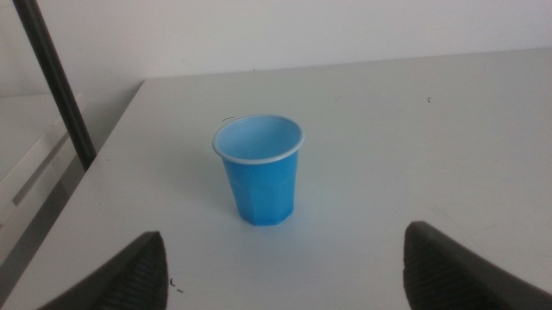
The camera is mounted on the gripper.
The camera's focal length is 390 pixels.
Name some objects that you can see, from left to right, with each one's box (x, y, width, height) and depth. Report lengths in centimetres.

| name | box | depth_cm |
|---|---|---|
| black metal pole | [13, 0, 83, 170] | 36.0 |
| blue paper cup | [213, 115, 91, 111] | 35.0 |

